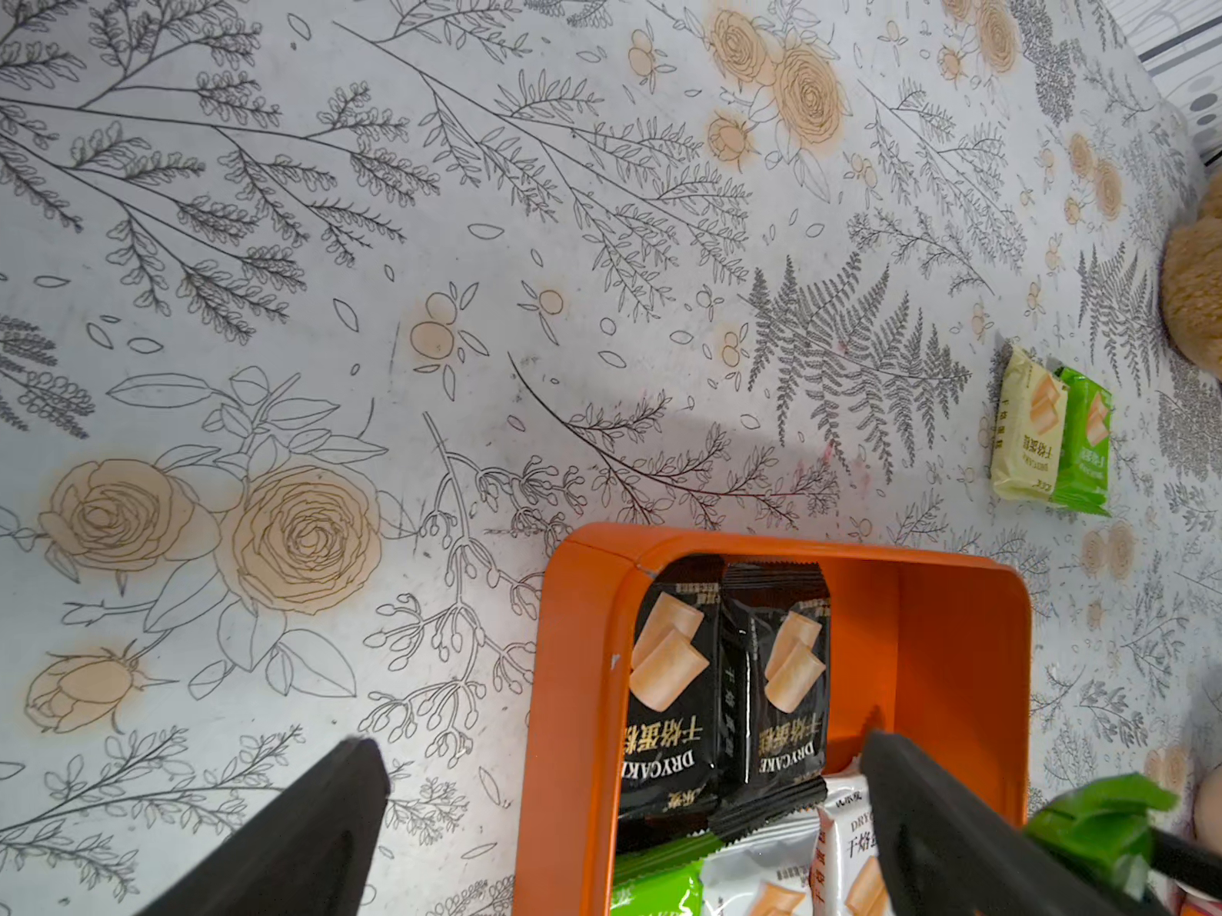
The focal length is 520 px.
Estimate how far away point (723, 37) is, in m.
0.215
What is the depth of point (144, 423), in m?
0.131
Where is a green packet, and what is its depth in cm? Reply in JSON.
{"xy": [1082, 440], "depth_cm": 31.3}
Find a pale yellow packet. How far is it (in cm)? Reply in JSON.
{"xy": [1028, 428], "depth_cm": 28.9}
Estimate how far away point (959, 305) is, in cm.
28.6
